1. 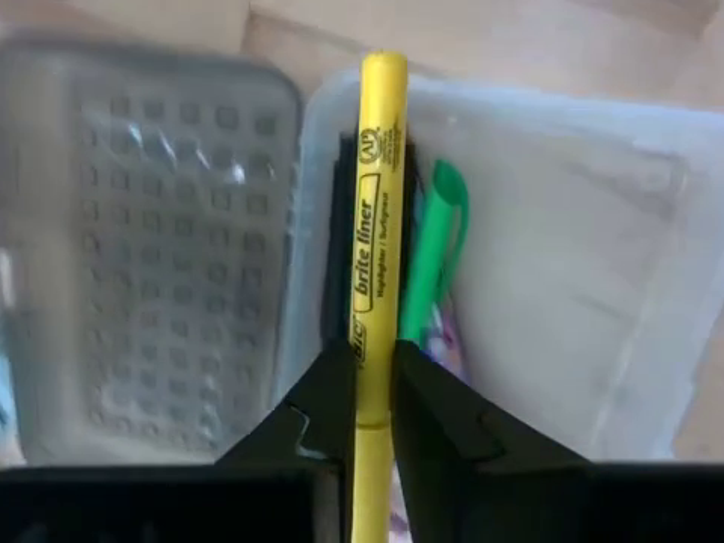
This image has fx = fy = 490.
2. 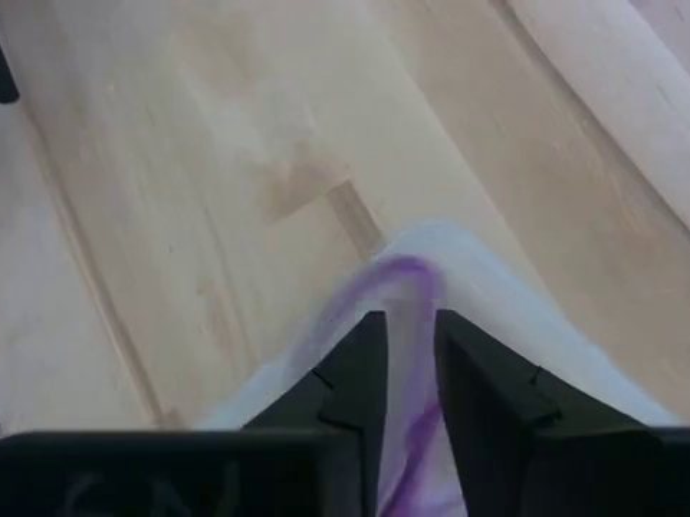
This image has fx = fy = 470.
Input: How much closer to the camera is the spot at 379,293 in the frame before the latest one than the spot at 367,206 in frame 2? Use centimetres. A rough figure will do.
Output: 9 centimetres
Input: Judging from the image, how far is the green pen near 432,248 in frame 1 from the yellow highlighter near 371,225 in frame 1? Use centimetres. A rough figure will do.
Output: 8 centimetres
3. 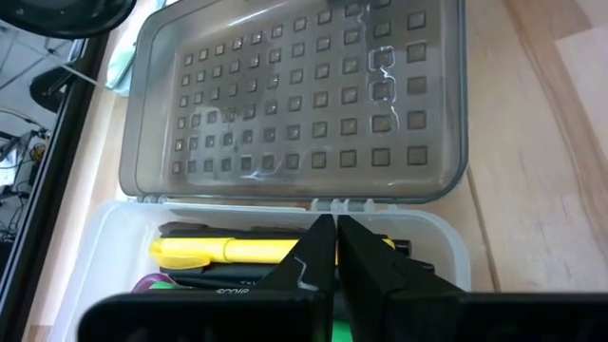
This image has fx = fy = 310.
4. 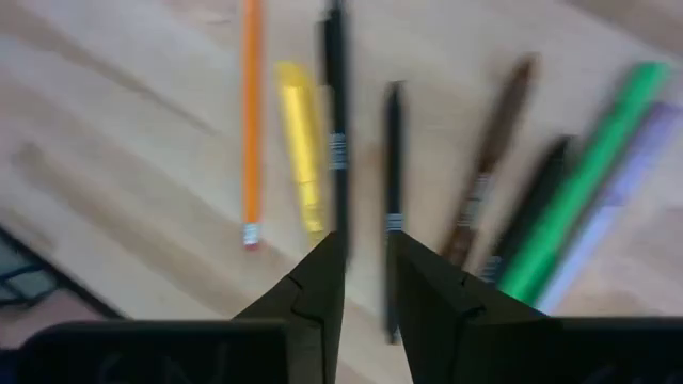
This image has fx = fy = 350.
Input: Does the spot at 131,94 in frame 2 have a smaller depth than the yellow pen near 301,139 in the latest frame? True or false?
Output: false
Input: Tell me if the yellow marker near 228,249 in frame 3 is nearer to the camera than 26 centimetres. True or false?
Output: true
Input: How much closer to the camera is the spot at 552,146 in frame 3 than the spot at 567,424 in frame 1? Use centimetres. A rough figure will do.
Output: 8 centimetres
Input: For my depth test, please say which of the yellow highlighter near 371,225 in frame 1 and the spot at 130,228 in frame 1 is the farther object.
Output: the spot at 130,228 in frame 1
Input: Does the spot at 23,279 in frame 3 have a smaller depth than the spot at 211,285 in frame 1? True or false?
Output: false
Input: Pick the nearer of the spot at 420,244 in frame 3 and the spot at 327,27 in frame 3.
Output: the spot at 420,244 in frame 3
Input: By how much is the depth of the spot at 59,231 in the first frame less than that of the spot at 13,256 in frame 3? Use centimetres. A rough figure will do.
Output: 5 centimetres
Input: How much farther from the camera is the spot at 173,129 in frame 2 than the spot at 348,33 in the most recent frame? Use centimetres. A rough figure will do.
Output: 5 centimetres
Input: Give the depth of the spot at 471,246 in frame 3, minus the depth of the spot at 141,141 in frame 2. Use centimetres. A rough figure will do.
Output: -10 centimetres
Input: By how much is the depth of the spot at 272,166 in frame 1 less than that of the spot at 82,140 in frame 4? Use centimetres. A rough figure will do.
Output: 3 centimetres
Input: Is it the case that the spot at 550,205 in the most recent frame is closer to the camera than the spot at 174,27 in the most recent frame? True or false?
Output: true
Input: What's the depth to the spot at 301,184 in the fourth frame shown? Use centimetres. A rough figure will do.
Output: 19 centimetres
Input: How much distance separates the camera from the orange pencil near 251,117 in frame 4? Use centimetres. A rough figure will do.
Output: 19 centimetres
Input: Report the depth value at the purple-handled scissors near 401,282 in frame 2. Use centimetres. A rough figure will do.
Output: 18 centimetres
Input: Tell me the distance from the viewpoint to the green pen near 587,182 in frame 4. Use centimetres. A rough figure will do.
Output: 15 centimetres
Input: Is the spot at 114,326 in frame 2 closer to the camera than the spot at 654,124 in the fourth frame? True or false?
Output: false
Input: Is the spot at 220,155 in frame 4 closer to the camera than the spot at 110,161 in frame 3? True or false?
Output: true
